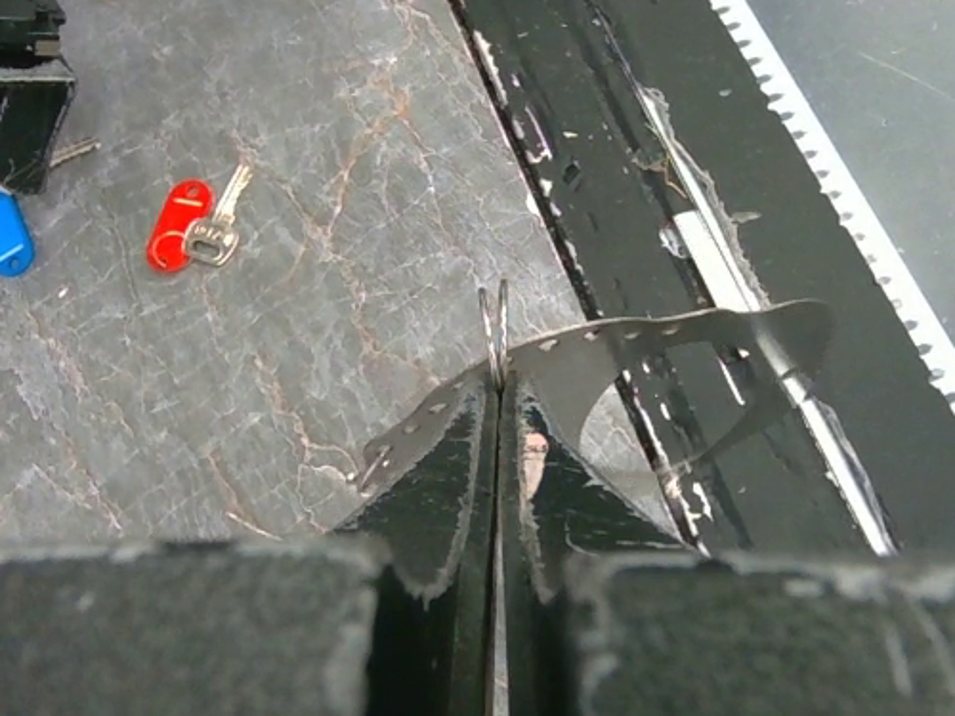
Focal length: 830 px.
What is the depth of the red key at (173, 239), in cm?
41.1
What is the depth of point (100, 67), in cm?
43.5
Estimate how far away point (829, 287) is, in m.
0.345
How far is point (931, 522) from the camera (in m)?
0.310
